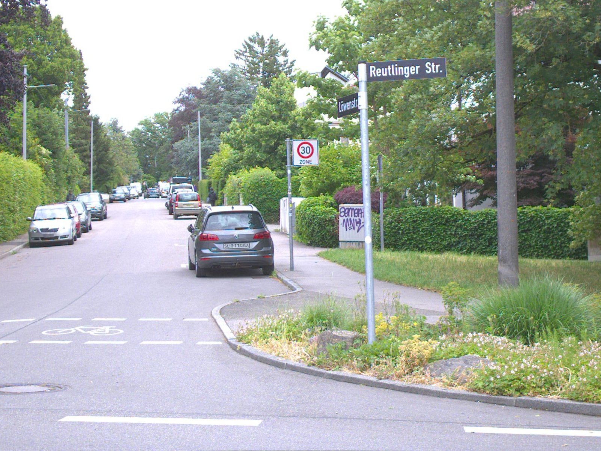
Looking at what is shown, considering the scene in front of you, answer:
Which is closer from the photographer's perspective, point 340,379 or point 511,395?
point 511,395

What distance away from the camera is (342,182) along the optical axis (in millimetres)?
47018

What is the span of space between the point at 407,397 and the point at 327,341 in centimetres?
213

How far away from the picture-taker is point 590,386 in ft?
34.5

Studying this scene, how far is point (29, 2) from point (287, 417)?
30.8 metres

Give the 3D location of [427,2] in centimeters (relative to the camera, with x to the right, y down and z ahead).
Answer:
(300, -524, 3040)

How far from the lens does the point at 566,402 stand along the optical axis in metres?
10.5

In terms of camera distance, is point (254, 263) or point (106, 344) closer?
point (106, 344)

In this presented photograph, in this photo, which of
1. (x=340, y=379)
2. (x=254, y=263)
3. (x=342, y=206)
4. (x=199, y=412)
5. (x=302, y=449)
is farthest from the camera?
(x=342, y=206)

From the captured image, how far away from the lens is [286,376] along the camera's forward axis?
1288cm

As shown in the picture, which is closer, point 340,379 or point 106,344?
point 340,379

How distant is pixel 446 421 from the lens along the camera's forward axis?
10.1 m

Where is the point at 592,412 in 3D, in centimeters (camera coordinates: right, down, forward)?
(232, 148, 1026)

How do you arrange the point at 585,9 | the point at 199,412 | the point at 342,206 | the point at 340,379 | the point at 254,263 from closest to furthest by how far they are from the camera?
the point at 199,412, the point at 340,379, the point at 585,9, the point at 254,263, the point at 342,206

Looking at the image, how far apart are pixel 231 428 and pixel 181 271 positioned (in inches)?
858

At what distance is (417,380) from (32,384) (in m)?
3.65

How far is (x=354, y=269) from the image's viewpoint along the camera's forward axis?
2980cm

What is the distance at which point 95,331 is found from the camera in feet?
58.2

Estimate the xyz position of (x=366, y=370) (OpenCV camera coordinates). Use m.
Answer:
(0.63, 1.37, 12.29)

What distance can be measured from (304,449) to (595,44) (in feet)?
52.3

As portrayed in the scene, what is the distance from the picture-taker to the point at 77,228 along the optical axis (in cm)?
4764

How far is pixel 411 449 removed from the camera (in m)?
8.74

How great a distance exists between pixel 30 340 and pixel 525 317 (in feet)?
21.9
